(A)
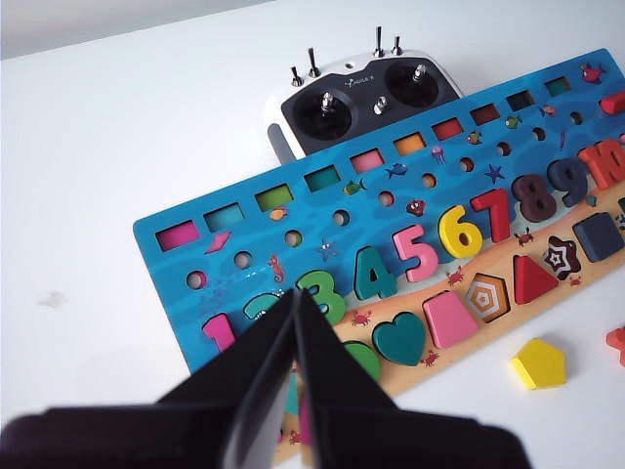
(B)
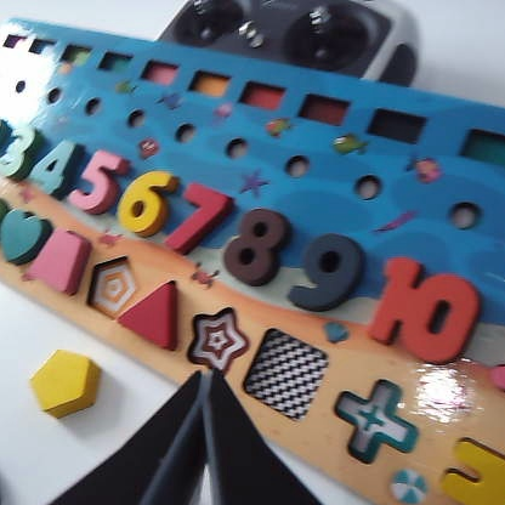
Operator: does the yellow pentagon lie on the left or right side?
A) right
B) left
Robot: B) left
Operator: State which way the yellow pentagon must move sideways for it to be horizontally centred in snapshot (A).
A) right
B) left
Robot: B) left
